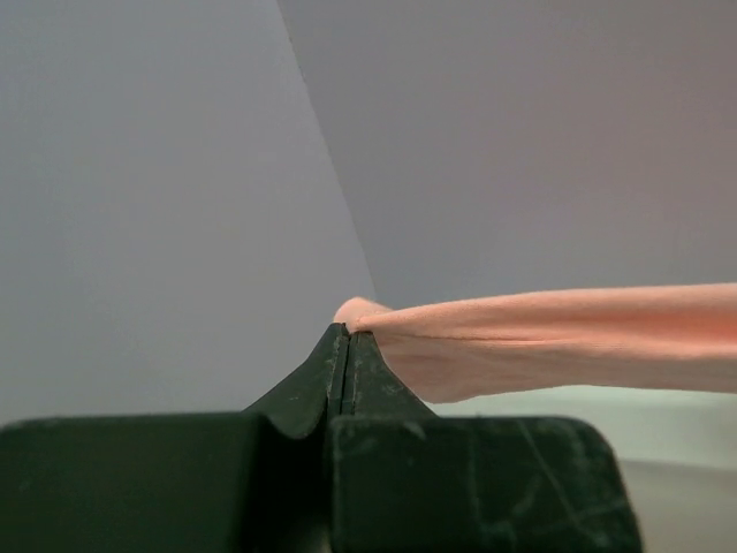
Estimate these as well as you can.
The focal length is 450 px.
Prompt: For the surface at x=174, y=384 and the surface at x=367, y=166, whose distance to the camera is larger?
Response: The surface at x=367, y=166

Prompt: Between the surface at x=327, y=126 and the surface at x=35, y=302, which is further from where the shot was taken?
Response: The surface at x=327, y=126

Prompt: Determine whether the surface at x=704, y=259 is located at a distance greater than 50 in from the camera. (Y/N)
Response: N

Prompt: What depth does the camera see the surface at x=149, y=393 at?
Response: 14.2 in

